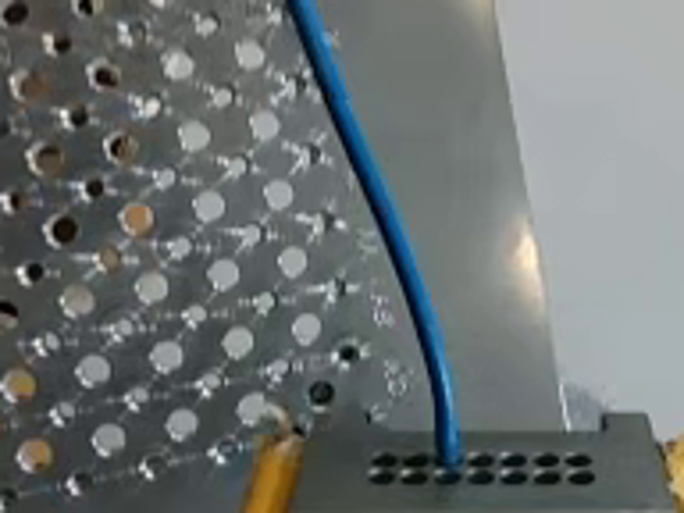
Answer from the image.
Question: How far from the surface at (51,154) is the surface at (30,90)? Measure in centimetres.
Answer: 1.8 centimetres

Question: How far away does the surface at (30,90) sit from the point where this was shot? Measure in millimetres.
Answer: 307 millimetres

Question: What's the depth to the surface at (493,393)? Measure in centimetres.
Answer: 31.8 centimetres

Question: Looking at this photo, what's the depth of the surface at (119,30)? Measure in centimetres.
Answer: 30.7 centimetres

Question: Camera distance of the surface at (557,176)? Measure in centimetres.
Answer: 34.9 centimetres

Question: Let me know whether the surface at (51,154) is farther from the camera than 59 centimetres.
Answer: no

